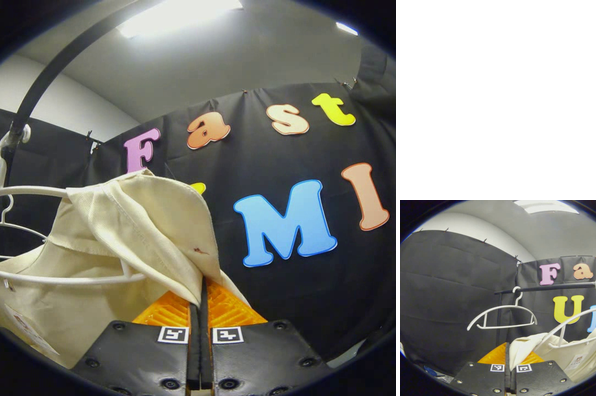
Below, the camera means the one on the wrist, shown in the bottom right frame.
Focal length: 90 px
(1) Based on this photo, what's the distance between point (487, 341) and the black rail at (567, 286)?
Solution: Point (487, 341) and the black rail at (567, 286) are 954 mm apart.
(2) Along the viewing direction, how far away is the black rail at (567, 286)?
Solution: The camera depth at the black rail at (567, 286) is 222 mm.
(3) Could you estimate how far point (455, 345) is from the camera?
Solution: The estimated depth of point (455, 345) from the camera is 659 mm.
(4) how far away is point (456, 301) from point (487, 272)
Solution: The actual distance between point (487, 272) and point (456, 301) is close to 543 mm.
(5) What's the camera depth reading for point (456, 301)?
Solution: Point (456, 301) lies at roughly 745 mm from the camera.
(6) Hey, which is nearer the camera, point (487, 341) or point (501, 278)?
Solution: Between point (487, 341) and point (501, 278), the one closer to the camera is point (487, 341).
